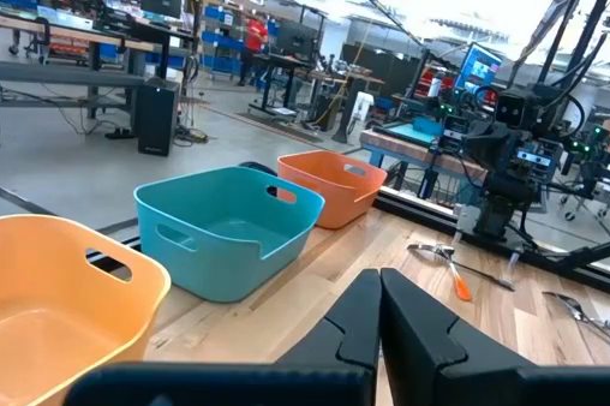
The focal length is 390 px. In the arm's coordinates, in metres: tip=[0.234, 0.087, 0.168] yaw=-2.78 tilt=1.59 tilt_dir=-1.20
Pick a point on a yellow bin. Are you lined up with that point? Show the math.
Yellow bin: pixel (58, 318)
Going straight down, the gripper lands: below the image
Error right in the image ≈ -0.202 m
Error up in the image ≈ 0.159 m
Image right, in the arm's axes = (cos(yaw), sin(yaw)) = (cos(-2.78), sin(-2.78)) = (-0.935, -0.354)
Image up, in the arm's axes = (-sin(yaw), cos(yaw)) = (0.354, -0.935)
Move = error right * image right + error up * image up = -0.202 * (-0.935, -0.354) + 0.159 * (0.354, -0.935) = (0.245, -0.077) m
New position = tip + move = (0.234, 0.087) + (0.245, -0.077) = (0.479, 0.010) m
Length of the move = sqrt(0.245^2 + (-0.077)^2) = 0.257 m
Lined up (within 0.02 m)? 0.257 >= 0.02, so no
